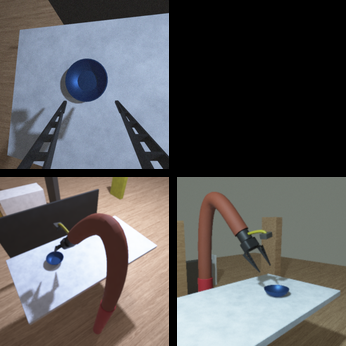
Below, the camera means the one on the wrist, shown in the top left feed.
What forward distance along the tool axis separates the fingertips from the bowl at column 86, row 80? 14.0 centimetres
